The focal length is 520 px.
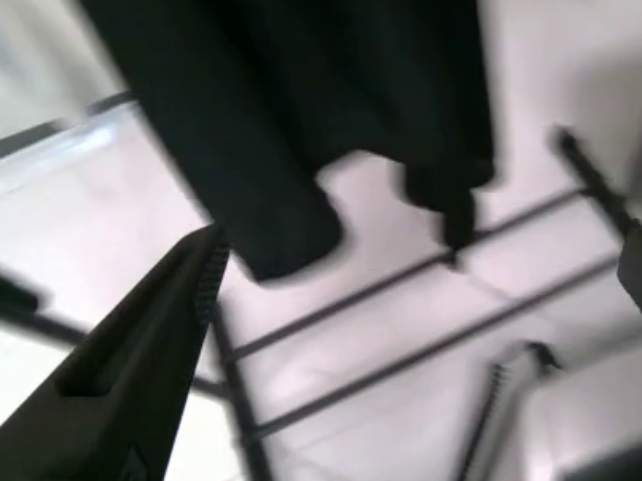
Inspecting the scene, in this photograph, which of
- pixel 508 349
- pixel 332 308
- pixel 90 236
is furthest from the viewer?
pixel 90 236

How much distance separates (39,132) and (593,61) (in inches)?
49.25

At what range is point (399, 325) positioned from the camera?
33.80 inches

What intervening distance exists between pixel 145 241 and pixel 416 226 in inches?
21.86

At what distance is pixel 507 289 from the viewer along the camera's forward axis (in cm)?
83.2

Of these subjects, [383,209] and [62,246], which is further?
[62,246]

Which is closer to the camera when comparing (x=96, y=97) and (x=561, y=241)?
(x=561, y=241)

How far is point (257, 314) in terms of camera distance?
94.6 cm

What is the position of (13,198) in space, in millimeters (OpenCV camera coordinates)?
(-698, -95, 1264)

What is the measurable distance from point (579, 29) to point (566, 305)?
2.001 feet

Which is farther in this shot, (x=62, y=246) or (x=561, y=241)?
(x=62, y=246)

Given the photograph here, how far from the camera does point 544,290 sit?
812mm

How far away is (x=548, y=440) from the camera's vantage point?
504 mm

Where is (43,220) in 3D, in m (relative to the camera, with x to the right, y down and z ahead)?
(-0.605, -0.042, 1.208)

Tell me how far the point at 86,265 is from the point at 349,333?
586 millimetres

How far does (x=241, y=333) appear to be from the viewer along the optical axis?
93.8cm

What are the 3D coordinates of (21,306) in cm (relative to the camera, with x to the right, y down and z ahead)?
(-27.0, 6.1, 49.8)

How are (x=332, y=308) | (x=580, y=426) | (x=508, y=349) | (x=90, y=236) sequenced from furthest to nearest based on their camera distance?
(x=90, y=236) → (x=332, y=308) → (x=508, y=349) → (x=580, y=426)

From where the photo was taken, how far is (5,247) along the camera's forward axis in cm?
120.0

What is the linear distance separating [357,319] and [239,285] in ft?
0.790

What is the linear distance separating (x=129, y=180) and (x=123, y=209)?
0.071m

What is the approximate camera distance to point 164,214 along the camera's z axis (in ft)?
3.659

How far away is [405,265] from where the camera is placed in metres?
0.903
